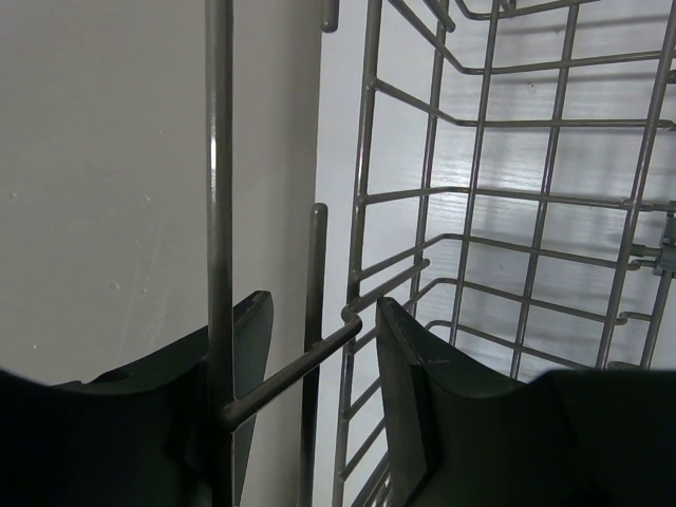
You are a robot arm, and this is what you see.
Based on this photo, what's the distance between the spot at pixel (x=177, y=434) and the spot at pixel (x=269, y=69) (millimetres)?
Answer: My estimate is 301 millimetres.
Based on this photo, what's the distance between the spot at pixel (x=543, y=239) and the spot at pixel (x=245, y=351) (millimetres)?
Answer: My estimate is 213 millimetres.
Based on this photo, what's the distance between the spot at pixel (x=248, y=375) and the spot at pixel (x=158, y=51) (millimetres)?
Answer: My estimate is 203 millimetres.
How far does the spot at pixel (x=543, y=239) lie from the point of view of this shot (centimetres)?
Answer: Depth: 25.8 centimetres.
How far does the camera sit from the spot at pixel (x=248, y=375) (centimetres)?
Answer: 11.8 centimetres.
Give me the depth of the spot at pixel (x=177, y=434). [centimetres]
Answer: Estimated at 6.7 centimetres.
